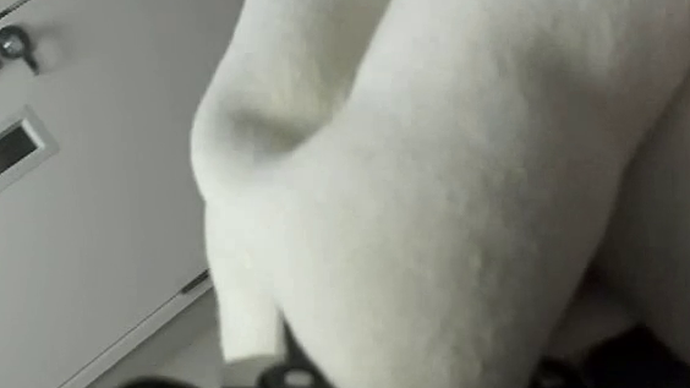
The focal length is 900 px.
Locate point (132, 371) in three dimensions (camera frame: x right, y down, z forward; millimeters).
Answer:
(-622, 522, 2559)

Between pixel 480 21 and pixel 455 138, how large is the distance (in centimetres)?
1.5

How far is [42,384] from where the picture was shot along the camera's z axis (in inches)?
96.86

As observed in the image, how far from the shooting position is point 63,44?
2.580m

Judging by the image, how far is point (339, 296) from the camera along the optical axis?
120 mm

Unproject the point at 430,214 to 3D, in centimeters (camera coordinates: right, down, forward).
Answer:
(1.0, 0.3, 11.7)

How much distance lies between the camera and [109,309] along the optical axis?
2556 mm

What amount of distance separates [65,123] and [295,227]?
2.578m

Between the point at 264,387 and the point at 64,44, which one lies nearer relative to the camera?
the point at 264,387

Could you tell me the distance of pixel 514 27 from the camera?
0.118m

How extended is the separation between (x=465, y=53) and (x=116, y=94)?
261.7 cm

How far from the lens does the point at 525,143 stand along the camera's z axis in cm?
11.7

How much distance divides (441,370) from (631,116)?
40 millimetres

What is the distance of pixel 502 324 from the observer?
0.119 meters

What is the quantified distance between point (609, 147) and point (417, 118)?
0.024 metres

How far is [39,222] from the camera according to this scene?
2506 mm

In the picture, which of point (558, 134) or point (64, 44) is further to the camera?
point (64, 44)

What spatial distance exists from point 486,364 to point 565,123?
3.2 cm

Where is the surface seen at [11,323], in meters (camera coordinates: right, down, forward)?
(-0.950, 0.370, 2.446)

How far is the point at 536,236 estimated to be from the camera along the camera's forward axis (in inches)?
4.65
